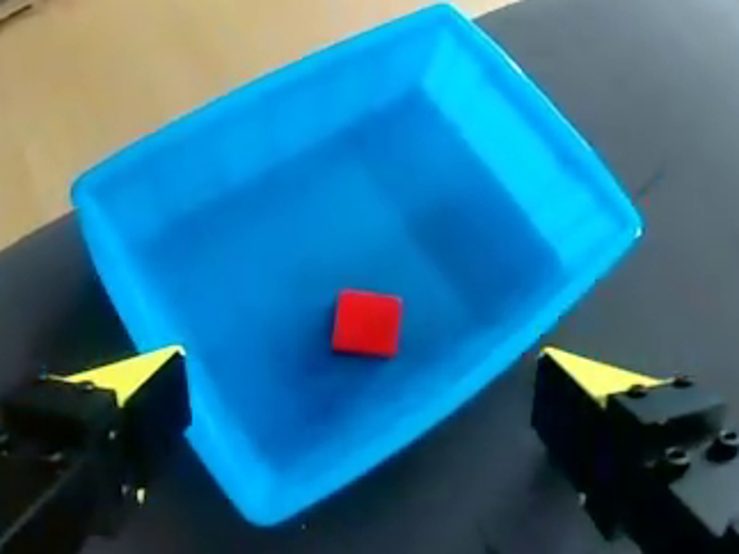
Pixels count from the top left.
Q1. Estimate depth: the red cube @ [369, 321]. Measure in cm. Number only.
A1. 22.6

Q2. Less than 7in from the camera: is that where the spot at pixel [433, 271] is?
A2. No

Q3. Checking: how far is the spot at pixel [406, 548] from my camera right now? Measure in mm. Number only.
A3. 230

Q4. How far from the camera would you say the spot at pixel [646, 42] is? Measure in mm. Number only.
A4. 357

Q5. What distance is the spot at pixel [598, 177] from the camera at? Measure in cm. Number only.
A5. 22.1

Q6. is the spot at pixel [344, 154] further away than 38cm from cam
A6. No

